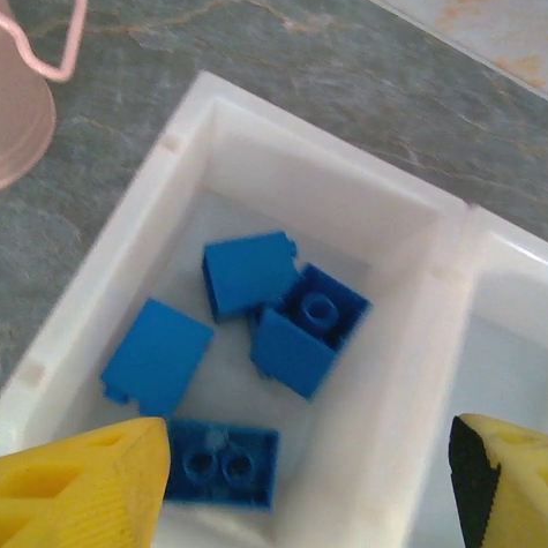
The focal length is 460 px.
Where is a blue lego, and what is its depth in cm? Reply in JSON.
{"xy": [150, 369], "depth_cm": 18.2}
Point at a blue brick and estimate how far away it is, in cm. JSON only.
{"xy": [222, 464], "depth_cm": 18.7}
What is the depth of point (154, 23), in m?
0.266
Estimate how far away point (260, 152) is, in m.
0.191
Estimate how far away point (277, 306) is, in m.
0.195
